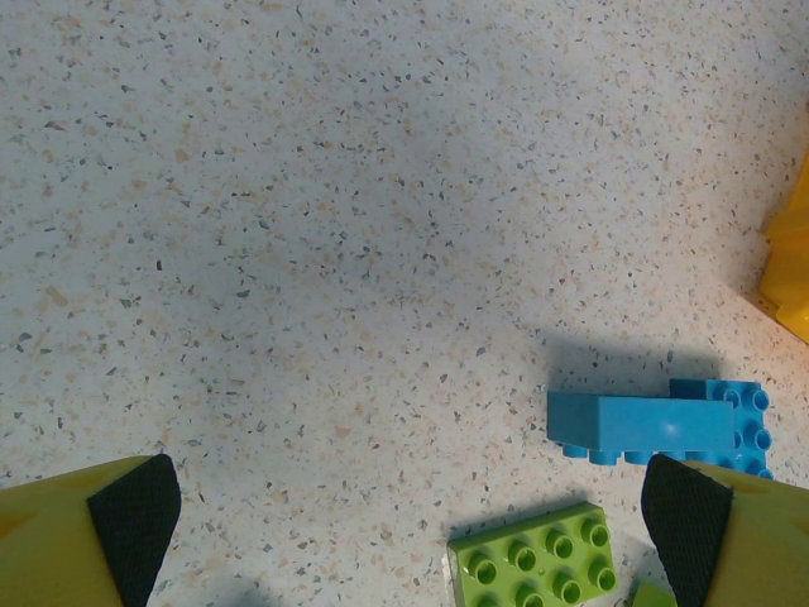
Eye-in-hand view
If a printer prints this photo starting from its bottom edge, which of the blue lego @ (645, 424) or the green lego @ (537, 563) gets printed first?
the green lego
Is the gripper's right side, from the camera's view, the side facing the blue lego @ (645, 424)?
yes
